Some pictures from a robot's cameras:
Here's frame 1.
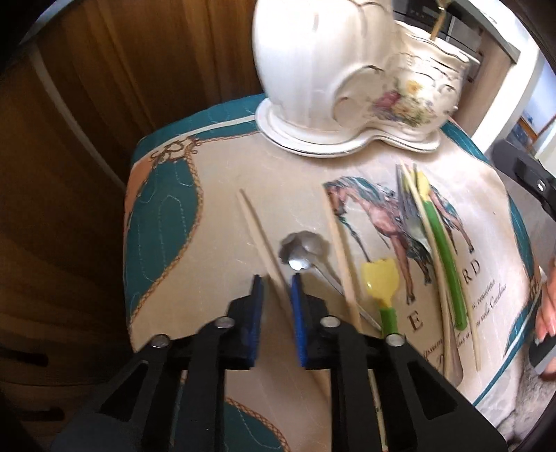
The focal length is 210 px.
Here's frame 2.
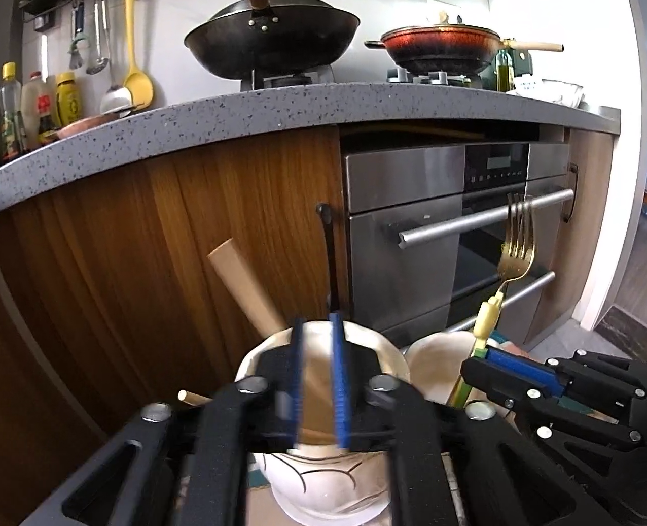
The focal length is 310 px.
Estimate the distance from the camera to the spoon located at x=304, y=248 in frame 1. 13.7 cm.
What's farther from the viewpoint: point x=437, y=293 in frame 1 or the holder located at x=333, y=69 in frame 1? Point x=437, y=293 in frame 1.
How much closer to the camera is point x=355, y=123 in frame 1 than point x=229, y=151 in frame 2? 16.8 cm.
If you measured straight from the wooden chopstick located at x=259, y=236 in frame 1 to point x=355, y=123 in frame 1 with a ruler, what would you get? 10.6 cm.
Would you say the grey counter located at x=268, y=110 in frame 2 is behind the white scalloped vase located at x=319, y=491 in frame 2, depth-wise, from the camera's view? Yes.
